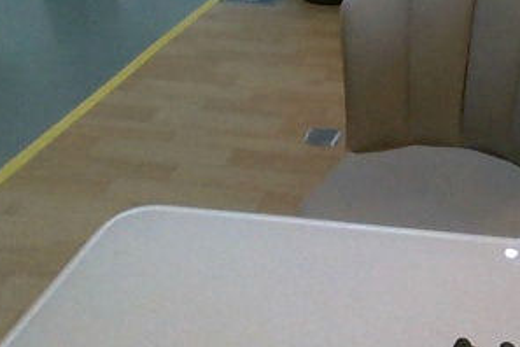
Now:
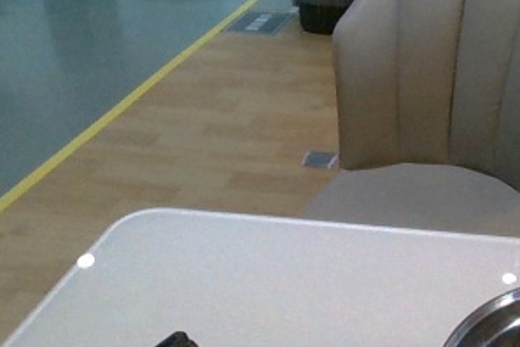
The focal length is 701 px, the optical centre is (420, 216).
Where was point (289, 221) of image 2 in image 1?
[299, 220]
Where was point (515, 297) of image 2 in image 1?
out of view
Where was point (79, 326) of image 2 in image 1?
[67, 344]
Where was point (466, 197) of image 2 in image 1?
[480, 182]
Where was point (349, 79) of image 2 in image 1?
[357, 57]
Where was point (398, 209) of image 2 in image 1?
[409, 195]
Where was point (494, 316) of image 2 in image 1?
out of view
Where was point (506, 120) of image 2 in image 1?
out of view
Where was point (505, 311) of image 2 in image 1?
out of view
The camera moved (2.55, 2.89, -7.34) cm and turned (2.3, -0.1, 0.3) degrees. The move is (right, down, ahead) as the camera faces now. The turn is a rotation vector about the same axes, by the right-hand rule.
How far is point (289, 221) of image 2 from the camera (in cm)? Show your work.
Match in image 1: (299, 220)
Lens distortion: small
Without the rotation = (299, 220) rotated by (-2.3, 0.1, -0.3) degrees = (300, 249)
Shift in y = 249 - 221 = 28 px
Pixels from centre = 249 - 216 = 33 px
Depth = (focal length · move down - pixels from centre · move ahead) / shift = (701 · 2.89 - 33 · (-7.34)) / 28 = (2025.89 - (-242.22)) / 28 = 2268.11 / 28 = 81.0 cm
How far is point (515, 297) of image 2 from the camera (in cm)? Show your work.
Match in image 1: out of view, so can't triangulate
Depth ≈ 45.7 cm
